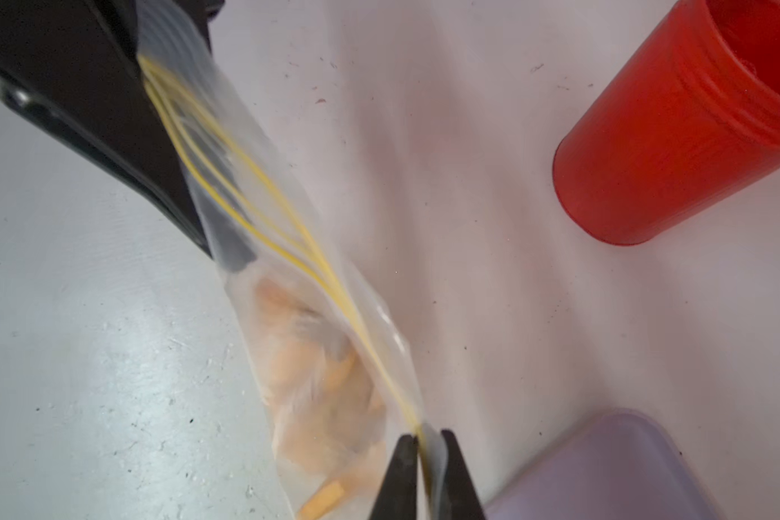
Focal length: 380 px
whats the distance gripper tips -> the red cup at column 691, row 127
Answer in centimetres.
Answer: 20.1 cm
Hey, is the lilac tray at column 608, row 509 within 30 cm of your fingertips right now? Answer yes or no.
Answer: yes
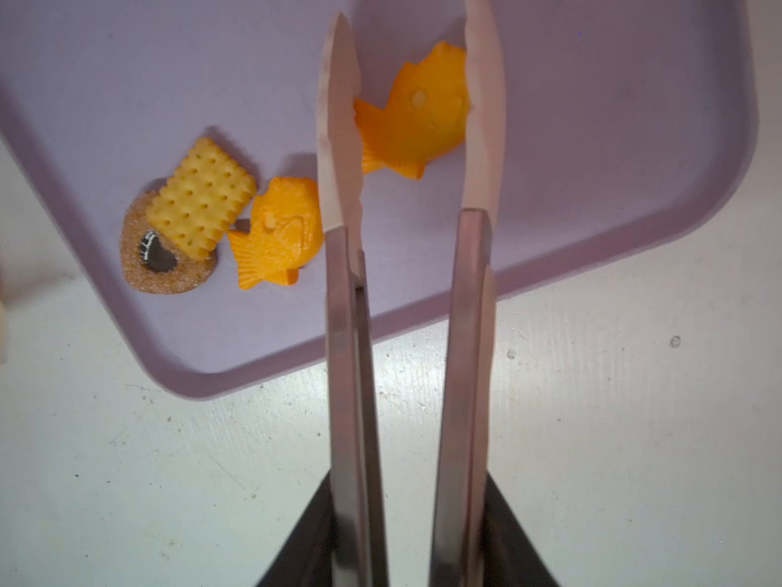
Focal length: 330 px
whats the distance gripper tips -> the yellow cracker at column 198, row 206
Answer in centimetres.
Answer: 15.7 cm
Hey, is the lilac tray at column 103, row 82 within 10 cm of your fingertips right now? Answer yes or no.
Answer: no
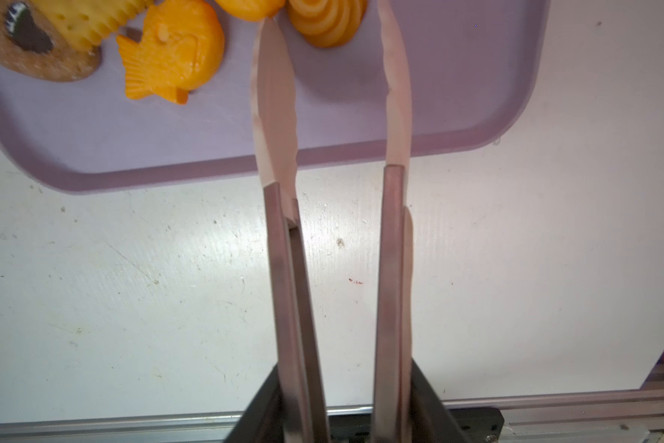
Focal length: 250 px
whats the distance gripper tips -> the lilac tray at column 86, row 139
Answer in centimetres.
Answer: 20.5 cm
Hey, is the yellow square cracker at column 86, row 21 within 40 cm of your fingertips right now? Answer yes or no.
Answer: yes
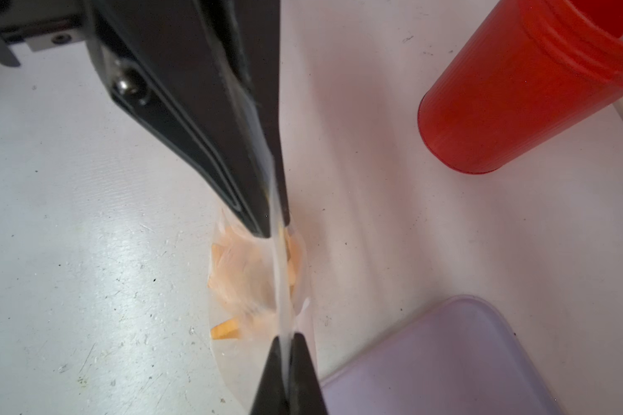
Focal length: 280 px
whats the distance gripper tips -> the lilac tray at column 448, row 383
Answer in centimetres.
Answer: 22.0 cm
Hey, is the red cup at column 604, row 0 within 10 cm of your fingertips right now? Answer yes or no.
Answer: no
